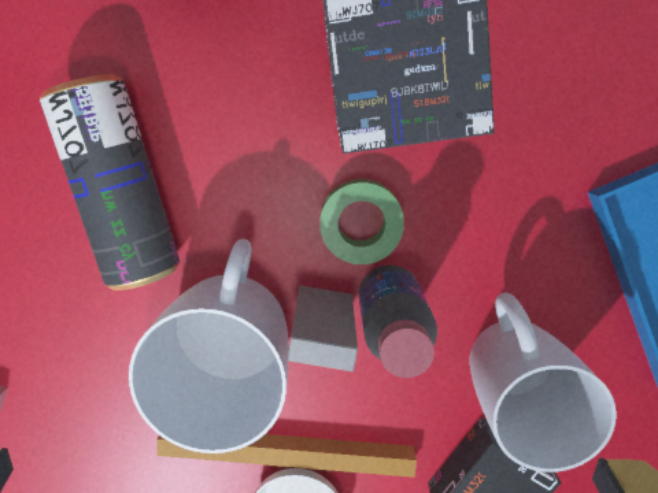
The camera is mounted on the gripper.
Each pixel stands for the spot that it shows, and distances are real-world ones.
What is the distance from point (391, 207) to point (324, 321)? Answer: approx. 8.9 centimeters
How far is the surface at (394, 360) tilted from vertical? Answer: approx. 90 degrees
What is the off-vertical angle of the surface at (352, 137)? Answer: approx. 90 degrees
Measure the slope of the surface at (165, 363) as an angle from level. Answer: approx. 85 degrees
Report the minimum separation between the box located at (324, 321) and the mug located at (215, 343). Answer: approx. 0.5 centimeters
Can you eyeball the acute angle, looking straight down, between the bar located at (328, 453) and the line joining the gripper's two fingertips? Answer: approx. 3 degrees
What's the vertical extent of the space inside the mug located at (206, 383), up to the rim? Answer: approx. 8.4 centimeters
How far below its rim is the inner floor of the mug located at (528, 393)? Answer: approx. 8.1 centimeters
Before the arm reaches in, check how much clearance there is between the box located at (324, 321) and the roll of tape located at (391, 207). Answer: approx. 2.8 centimeters
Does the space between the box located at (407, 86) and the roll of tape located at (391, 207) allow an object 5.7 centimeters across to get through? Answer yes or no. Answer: no
